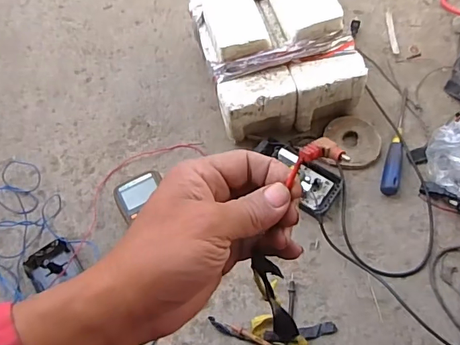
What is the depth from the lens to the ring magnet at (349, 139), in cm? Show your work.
Opposite edges: (338, 117), (369, 166)
Real size parallel to the image plane ≈ 10.9 cm
Size in pixels = √((369 - 338)² + (166 - 117)²) = 58 px
Focal length ≈ 450 px
Distance = focal length · real size / size in pixels = 450 · 10.9 / 58 = 84.6 cm
